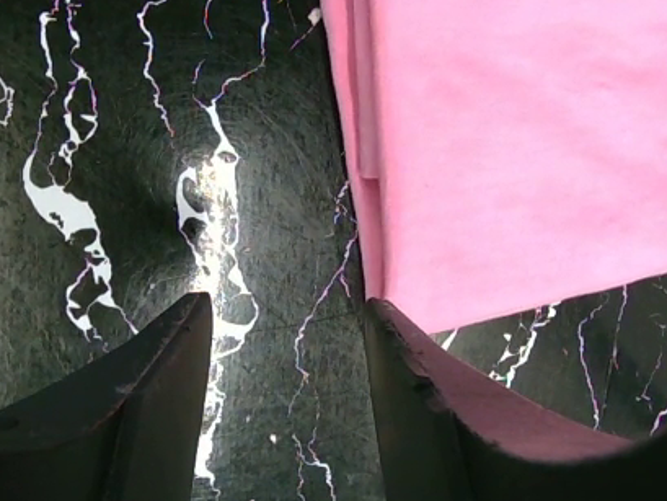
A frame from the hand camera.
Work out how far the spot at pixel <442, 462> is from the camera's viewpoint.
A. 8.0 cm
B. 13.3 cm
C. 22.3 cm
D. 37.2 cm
A
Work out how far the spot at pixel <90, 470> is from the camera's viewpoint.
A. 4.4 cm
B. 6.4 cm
B
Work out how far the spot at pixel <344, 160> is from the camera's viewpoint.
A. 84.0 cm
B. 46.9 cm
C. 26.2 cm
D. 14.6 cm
C
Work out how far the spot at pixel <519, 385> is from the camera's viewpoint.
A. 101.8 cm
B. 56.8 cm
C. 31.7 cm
C
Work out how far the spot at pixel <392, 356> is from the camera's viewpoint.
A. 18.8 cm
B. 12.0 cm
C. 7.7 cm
B
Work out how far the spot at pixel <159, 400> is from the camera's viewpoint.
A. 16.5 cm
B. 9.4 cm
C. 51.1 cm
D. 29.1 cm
B
